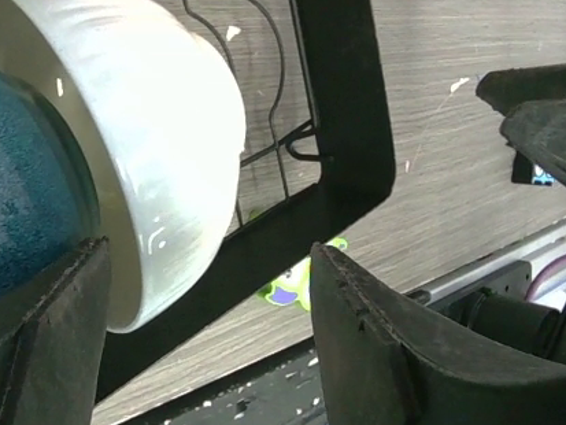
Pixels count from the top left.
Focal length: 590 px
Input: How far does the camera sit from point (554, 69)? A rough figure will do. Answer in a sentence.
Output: The camera depth at point (554, 69) is 290 millimetres.
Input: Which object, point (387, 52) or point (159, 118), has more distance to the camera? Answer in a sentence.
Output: Checking point (387, 52) against point (159, 118), the farther from the camera turns out to be point (387, 52).
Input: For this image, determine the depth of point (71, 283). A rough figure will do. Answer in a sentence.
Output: Measured from the camera, point (71, 283) is 108 millimetres away.
